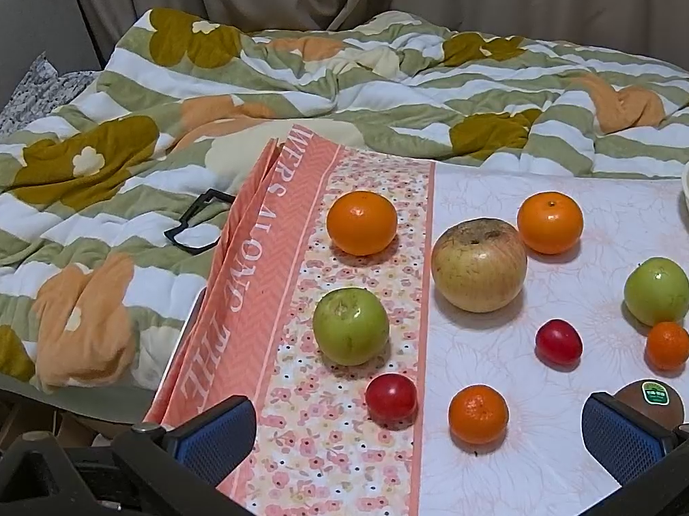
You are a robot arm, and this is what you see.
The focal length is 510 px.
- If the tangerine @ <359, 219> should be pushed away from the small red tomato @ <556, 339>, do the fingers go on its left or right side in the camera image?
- Right.
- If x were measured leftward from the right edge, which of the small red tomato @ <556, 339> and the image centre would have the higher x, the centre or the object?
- The centre.
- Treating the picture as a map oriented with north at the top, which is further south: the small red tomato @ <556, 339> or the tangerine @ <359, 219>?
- The small red tomato.
